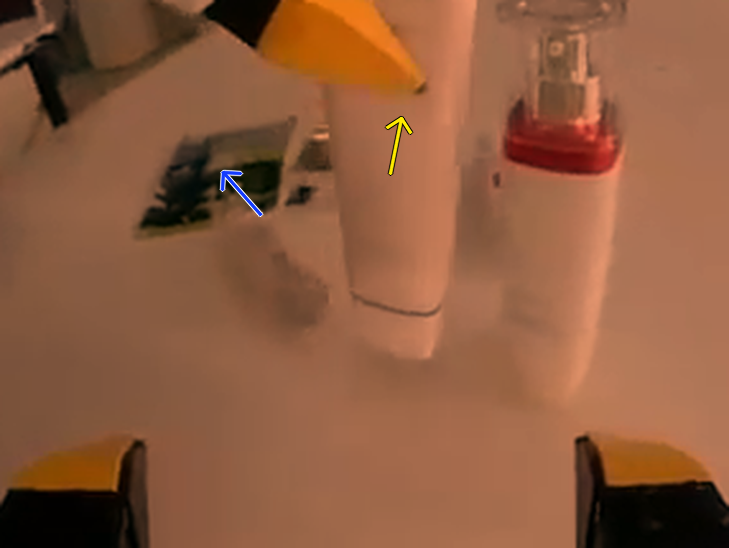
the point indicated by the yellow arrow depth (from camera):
16.7 centimetres.
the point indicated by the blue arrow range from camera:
43.9 centimetres.
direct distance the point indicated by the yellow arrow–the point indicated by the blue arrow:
30.5 centimetres.
